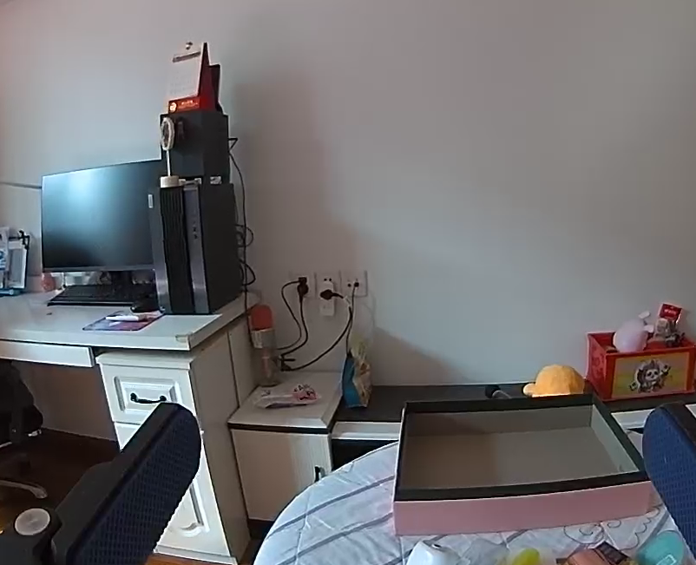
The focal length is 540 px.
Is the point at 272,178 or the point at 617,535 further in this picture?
the point at 272,178

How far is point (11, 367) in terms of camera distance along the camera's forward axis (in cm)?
152.0

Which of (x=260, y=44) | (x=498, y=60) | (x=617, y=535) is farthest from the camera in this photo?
(x=260, y=44)

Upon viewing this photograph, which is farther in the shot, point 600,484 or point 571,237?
point 571,237

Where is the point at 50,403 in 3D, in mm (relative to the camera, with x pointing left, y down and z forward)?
(1357, 552, 2114)

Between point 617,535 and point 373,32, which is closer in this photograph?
point 617,535

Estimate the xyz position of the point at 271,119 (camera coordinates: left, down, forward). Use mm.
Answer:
(262, -533, 1703)

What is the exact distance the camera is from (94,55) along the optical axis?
1.788 metres

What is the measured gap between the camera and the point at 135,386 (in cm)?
132.7

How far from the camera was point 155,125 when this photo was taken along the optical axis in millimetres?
1779

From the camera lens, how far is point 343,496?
60.4 cm

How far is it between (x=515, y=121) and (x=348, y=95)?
0.543 meters

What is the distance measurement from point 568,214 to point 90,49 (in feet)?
6.153

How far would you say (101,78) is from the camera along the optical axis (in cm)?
179.4

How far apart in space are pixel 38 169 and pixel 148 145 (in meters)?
0.572

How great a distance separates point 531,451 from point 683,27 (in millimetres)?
1604

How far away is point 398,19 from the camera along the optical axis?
5.197 feet

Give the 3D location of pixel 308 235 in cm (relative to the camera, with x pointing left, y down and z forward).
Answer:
(13.0, -15.2, 174.0)

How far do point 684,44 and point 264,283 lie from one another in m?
1.667

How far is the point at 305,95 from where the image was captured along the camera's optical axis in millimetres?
1672

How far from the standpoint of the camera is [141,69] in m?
1.760

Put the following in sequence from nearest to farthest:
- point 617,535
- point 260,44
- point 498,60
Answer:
point 617,535 < point 498,60 < point 260,44

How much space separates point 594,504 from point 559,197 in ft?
4.192
